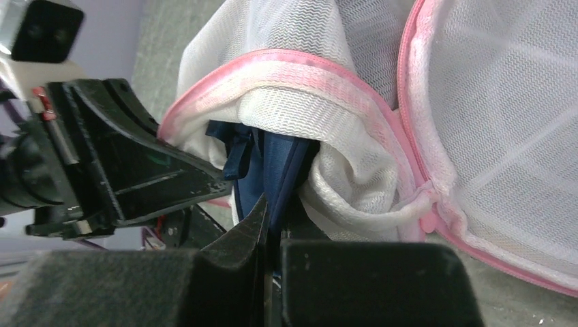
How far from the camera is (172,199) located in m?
0.21

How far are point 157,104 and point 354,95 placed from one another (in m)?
0.49

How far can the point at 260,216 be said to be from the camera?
107mm

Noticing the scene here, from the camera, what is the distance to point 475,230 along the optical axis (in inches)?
6.24

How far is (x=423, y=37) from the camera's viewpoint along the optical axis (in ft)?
0.49

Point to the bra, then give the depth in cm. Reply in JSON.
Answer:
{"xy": [276, 160], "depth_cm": 11.4}

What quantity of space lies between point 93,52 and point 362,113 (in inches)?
26.30

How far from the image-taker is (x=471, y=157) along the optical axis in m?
0.16

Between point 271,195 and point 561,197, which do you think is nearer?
point 271,195

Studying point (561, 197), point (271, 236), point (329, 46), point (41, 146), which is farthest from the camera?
point (41, 146)

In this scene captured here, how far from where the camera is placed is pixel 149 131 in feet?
0.69

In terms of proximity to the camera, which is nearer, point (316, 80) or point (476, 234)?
point (316, 80)

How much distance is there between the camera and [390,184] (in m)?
0.12

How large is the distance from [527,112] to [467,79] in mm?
34

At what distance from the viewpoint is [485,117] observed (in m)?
0.16

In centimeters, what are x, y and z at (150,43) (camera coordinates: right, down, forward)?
(-27.3, -22.5, 55.8)

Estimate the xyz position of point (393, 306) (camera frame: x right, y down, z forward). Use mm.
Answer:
(10, 14, 29)

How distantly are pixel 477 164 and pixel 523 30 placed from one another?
75 millimetres
